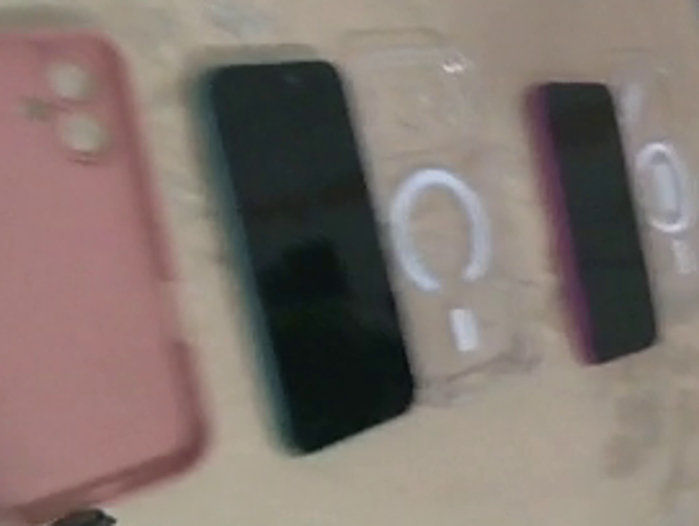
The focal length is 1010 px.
- The spot at column 243, row 336 and the spot at column 527, row 60: how much farther off is the second one?
A) 5 in
B) 9 in
- A
- Let me know the depth of the spot at column 189, row 86.
A) 15 in
B) 9 in
- A
- How much deeper does the spot at column 468, row 424 sit in the image than the spot at column 29, row 421?
A) 10 in
B) 5 in
- B
- Which lies at a shorter distance from the camera: the spot at column 274, row 328 or the spot at column 444, row 65?
A) the spot at column 274, row 328
B) the spot at column 444, row 65
- A
- Could you tell me how far apart the spot at column 468, row 424 and the spot at column 527, row 60 really are?
A) 8 in
B) 5 in
- A
- Distance from the spot at column 243, row 336 to the spot at column 444, row 65?
A) 4 in
B) 7 in
C) 2 in
D) 12 in
- B
